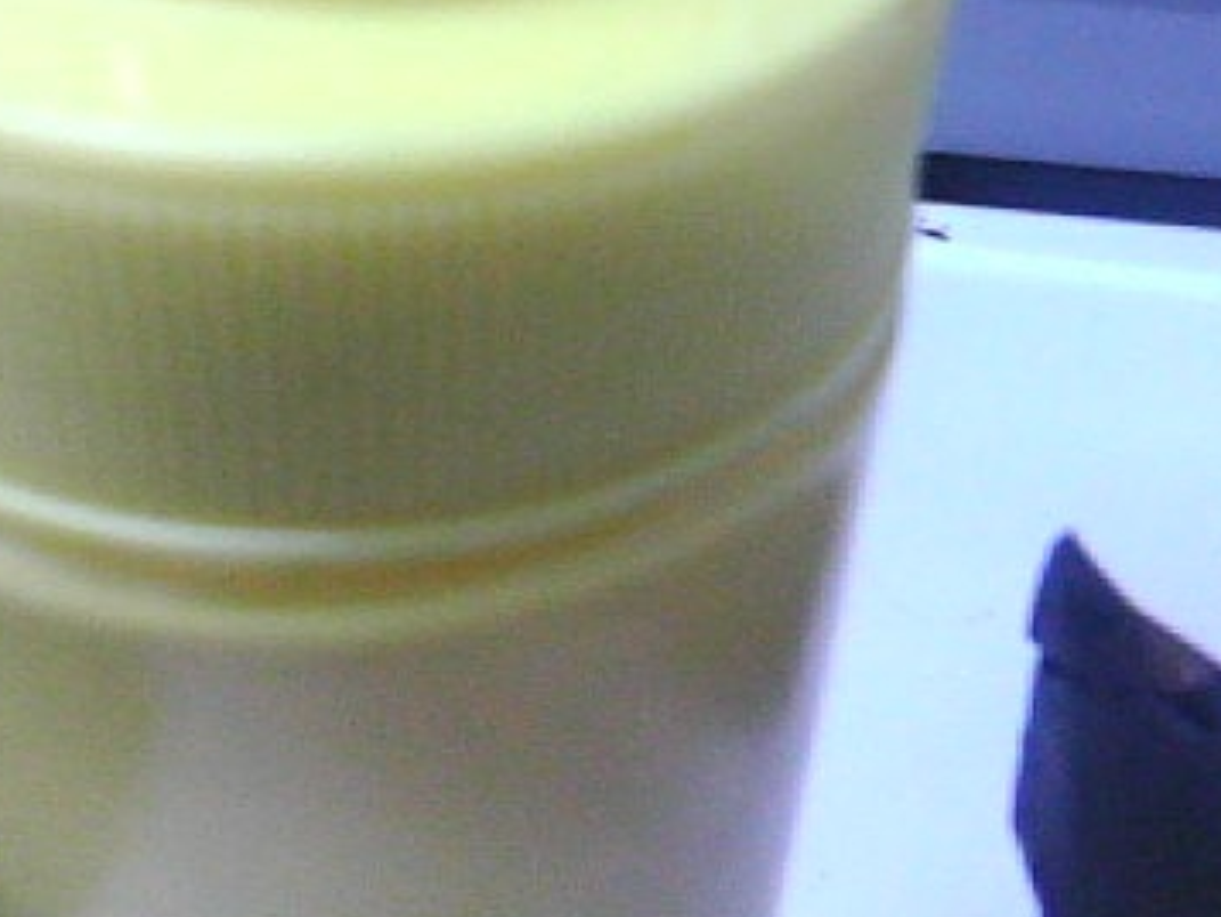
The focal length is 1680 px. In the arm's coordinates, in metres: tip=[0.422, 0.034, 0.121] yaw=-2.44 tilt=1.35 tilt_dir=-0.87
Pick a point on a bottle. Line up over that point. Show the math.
Bottle: pixel (316, 39)
Spot straight below the gripper: (474, 737)
Error right in the picture ≈ -0.007 m
Error up in the picture ≈ -0.018 m (as if seen from straight overhead; perspective puts the point's pixel above the landing spot)
Picture right, in the arm's axes = (cos(yaw), sin(yaw)) = (cos(-2.44), sin(-2.44)) = (-0.764, -0.645)
Picture up, in the arm's axes = (-sin(yaw), cos(yaw)) = (0.645, -0.764)
Move = error right * picture right + error up * picture up = -0.007 * (-0.764, -0.645) + (-0.018) * (0.645, -0.764) = (-0.006, 0.018) m
Target = tip + move = (0.422, 0.034) + (-0.006, 0.018) = (0.416, 0.052) m
Length of the move = sqrt((-0.006)^2 + 0.018^2) = 0.019 m
Lined up to begin with (within 0.02 m)? 0.019 < 0.02, so yes
